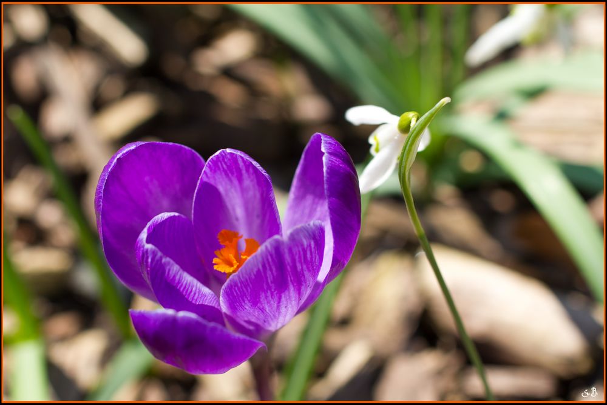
Query: I want the one farther from the camera, the wood chip @ (x=511, y=383) or the crocus petal @ (x=142, y=199).
1) the crocus petal
2) the wood chip
Result: 2
Query: What's the crocus petal @ (x=142, y=199)'s width?
Result: 0.020m.
Query: The drooping snowdrop stem @ (x=422, y=238) — depth?
1) 0.348m
2) 0.179m
Result: 2
Query: Could you tell me the width of the white snowdrop flower @ (x=383, y=141)?
Result: 0.019m.
Query: Tell me how far into the scene the white snowdrop flower @ (x=383, y=141) sits, measured from the camera.
1) 0.200m
2) 0.401m
3) 0.049m
4) 0.099m
Result: 1
